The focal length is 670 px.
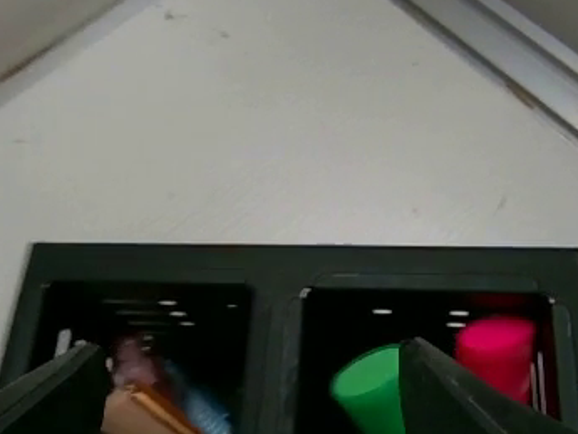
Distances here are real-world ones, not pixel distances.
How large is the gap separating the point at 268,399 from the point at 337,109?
239 mm

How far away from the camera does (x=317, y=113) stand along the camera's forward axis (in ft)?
1.316

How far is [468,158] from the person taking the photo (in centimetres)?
37.1

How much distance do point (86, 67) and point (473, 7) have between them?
0.838 ft

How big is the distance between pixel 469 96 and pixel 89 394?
1.036 ft

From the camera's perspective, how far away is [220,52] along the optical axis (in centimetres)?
43.6

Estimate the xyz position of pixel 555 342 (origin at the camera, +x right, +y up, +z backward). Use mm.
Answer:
(77, -36, -191)

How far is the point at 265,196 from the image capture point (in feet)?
1.245

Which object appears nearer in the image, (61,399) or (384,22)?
(61,399)

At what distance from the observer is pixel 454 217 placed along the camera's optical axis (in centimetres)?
35.5

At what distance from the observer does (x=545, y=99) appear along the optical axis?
388 millimetres

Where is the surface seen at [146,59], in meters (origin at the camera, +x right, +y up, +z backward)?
(-0.094, 0.103, -0.443)

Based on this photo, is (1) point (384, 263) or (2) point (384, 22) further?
(2) point (384, 22)

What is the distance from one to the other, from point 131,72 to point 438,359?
362 millimetres

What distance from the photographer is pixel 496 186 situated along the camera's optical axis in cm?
36.0

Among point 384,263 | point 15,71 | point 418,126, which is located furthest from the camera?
point 15,71

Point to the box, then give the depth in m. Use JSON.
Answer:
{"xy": [280, 275], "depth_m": 0.213}

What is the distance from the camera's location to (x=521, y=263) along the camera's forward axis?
0.203m
